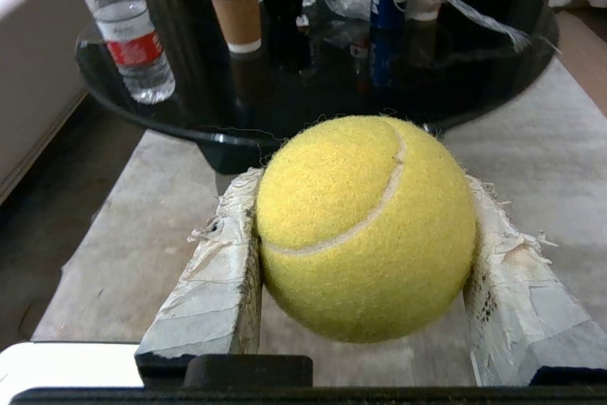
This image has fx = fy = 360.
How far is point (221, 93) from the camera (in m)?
0.55
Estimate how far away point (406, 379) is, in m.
0.68
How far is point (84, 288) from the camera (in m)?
0.83
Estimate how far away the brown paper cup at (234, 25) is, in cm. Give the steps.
True span ≈ 6.6 cm
Opposite edges: (220, 27), (259, 24)
Apparent span = √((259 − 220)² + (27 − 24)²) = 39 px
Distance from the camera = focal length × true span ÷ apparent span = 360 × 6.6 ÷ 39 = 60.9 cm
